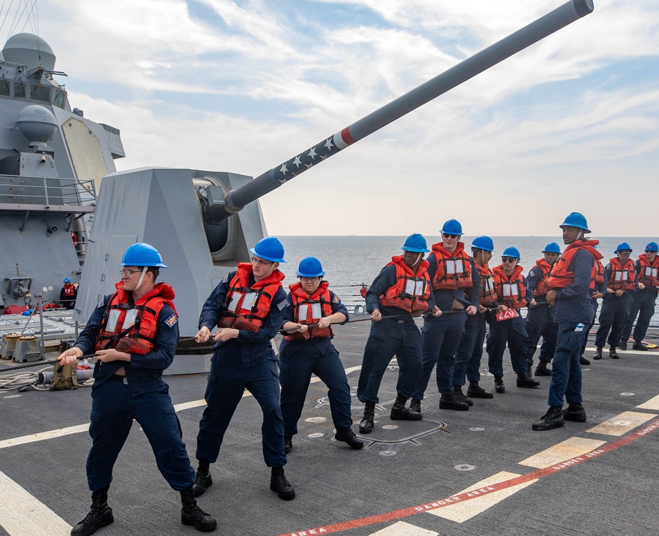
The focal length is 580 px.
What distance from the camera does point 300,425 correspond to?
5.76m

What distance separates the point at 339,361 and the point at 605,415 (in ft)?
9.46

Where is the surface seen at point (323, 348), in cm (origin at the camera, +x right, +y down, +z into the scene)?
(-5, 67, 486)

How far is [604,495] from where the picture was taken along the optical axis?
3.79m

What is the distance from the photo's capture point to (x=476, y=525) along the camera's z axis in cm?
339

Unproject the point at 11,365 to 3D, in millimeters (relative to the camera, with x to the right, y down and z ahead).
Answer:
(-4775, 1471, 8739)

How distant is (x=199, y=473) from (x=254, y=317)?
1.16m

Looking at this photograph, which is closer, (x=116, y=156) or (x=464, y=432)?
(x=464, y=432)

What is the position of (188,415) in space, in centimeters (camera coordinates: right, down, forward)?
(-149, 156, 615)

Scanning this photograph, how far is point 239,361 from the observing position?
3.99 meters

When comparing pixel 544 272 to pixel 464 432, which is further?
pixel 544 272

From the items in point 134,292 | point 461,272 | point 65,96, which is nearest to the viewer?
point 134,292

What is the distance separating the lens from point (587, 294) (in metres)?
5.63

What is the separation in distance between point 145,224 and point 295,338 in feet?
13.6

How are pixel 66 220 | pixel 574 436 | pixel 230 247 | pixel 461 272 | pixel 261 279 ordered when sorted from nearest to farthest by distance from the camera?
1. pixel 261 279
2. pixel 574 436
3. pixel 461 272
4. pixel 230 247
5. pixel 66 220

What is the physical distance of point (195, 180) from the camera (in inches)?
342

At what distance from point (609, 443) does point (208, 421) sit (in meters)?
3.33

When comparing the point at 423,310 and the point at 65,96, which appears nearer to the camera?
the point at 423,310

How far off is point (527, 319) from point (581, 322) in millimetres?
3267

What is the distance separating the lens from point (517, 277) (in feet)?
26.3

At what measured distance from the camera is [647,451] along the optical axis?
183 inches

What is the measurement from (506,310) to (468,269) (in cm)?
133

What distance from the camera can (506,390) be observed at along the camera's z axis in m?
7.31
